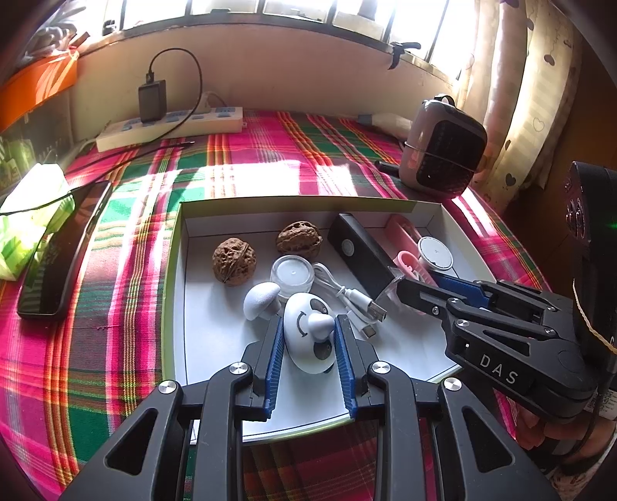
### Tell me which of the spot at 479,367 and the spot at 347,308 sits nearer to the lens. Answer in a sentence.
In this photo, of the spot at 479,367 and the spot at 347,308, the one closer to the camera is the spot at 479,367.

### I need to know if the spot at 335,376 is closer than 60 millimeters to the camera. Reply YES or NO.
NO

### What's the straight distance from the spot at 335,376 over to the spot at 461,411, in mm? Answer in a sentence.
The 3D distance between the spot at 335,376 and the spot at 461,411 comes to 86 millimeters.

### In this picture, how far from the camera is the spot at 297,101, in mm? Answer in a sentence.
The depth of the spot at 297,101 is 419 millimeters.

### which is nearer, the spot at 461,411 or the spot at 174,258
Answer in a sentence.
Between the spot at 461,411 and the spot at 174,258, the lens is nearest to the spot at 461,411.

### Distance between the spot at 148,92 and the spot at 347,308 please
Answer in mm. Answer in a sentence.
The segment joining the spot at 148,92 and the spot at 347,308 has a length of 395 millimeters.

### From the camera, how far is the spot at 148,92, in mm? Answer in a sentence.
From the viewpoint of this photo, the spot at 148,92 is 226 millimeters away.

